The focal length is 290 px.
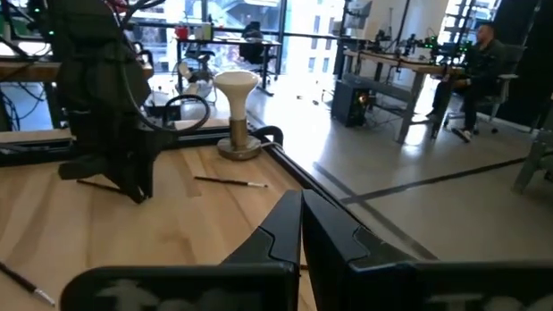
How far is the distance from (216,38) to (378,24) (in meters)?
2.187

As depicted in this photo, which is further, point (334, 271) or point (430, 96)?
point (430, 96)

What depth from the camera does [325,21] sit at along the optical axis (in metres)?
4.881

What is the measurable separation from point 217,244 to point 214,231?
26mm

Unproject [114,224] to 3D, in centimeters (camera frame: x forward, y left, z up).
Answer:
(41.4, 23.1, -9.9)

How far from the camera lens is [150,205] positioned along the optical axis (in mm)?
462

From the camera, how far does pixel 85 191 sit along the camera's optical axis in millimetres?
479

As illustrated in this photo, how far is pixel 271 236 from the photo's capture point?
0.070 metres

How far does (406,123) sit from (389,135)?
0.876ft

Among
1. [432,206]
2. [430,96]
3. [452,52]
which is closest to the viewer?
[432,206]

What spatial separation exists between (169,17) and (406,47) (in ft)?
10.563

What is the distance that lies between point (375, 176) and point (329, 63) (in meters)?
3.256

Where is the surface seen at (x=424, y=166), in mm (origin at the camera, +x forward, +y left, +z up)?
(2649, -1363, -102)

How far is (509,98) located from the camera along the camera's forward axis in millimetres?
3866

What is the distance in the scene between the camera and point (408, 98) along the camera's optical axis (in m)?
3.071

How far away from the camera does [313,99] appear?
176.01 inches

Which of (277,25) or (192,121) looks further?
(277,25)

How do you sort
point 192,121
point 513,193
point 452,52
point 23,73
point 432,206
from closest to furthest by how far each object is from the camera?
point 192,121 < point 23,73 < point 432,206 < point 513,193 < point 452,52

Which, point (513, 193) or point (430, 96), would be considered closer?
point (513, 193)

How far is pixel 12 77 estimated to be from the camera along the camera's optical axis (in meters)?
1.263

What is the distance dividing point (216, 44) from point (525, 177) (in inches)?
149.59

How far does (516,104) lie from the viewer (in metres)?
3.811

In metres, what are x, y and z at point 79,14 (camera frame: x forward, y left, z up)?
(0.373, 0.256, 0.183)
